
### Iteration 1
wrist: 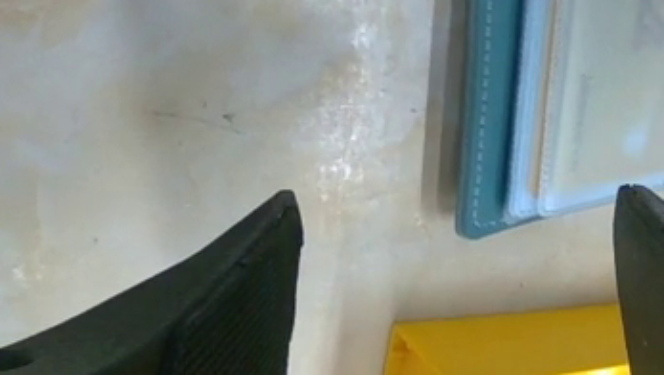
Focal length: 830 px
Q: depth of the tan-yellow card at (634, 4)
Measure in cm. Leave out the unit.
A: 19.1
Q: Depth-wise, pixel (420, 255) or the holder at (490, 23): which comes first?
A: holder at (490, 23)
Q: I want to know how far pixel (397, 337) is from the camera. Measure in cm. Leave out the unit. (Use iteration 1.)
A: 21.4

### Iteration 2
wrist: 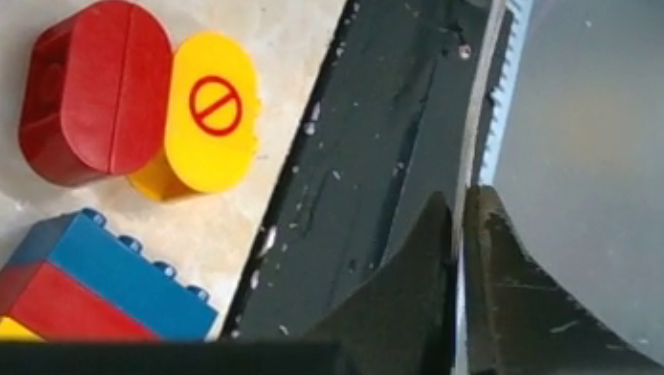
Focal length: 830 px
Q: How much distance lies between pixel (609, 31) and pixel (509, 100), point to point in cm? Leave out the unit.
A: 16.1
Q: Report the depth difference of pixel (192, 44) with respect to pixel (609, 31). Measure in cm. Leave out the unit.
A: -28.4
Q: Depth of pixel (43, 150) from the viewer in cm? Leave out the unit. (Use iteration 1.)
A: 16.8

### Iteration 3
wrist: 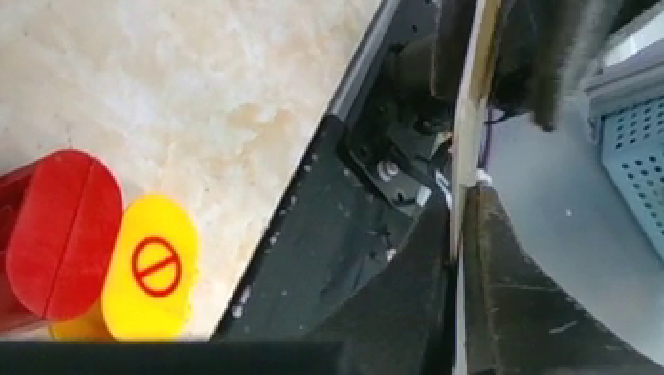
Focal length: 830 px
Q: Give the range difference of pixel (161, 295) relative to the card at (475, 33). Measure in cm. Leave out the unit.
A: 20.8
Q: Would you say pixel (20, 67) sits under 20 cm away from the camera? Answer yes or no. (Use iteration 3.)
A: no
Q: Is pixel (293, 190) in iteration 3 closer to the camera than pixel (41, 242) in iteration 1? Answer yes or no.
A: no
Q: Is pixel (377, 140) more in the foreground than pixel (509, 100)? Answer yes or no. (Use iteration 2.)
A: yes
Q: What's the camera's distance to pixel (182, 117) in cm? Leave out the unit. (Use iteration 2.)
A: 31.7
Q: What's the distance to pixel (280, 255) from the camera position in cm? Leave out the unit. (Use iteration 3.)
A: 44.1
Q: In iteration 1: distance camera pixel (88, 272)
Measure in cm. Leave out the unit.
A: 18.1
